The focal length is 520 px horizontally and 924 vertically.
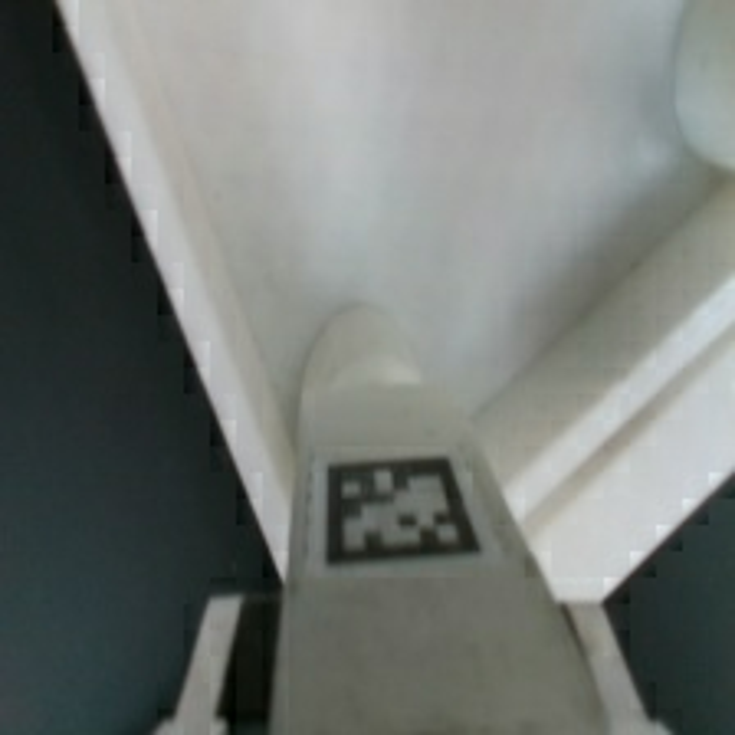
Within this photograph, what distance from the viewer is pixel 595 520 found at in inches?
5.27

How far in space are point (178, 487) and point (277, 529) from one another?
40 millimetres

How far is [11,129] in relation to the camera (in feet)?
0.398

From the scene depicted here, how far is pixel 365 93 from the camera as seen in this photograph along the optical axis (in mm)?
132

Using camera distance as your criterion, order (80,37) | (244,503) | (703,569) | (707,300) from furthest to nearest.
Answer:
(703,569) → (244,503) → (707,300) → (80,37)

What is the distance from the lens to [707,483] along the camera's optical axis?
0.136 m

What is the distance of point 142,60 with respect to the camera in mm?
119

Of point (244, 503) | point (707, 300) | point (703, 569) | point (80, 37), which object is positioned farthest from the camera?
point (703, 569)

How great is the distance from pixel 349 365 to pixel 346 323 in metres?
0.014

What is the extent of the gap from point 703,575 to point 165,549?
175mm

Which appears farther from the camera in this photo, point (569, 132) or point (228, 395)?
point (569, 132)

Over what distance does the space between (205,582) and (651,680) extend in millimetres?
152

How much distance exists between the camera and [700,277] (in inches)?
5.17

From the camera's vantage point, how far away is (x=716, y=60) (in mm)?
132

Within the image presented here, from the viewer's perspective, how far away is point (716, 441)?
13.4 centimetres

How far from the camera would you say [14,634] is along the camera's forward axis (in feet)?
0.472

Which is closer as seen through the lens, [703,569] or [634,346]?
[634,346]

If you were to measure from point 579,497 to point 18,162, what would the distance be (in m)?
0.144

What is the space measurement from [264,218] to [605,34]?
0.309 feet

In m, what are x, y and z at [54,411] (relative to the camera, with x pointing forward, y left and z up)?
(0.135, 0.082, -0.007)

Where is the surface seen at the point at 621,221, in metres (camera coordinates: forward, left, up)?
(0.149, -0.071, 0.023)

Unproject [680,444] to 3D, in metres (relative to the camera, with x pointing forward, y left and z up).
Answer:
(0.133, -0.079, -0.012)

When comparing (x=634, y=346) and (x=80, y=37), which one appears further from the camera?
(x=634, y=346)
